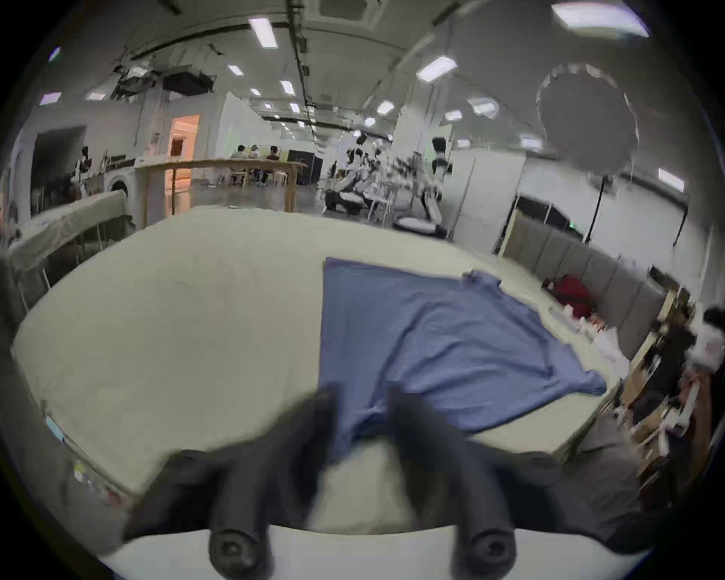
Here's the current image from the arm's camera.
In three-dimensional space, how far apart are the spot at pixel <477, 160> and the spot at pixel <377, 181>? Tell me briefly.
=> About 7.8 feet apart.
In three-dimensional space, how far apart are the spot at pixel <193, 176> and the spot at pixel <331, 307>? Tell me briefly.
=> About 24.7 feet apart.
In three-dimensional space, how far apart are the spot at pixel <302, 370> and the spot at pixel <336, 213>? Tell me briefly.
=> About 12.3 feet apart.
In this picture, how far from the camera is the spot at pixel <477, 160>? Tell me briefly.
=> Roughly 9.1 feet from the viewpoint.
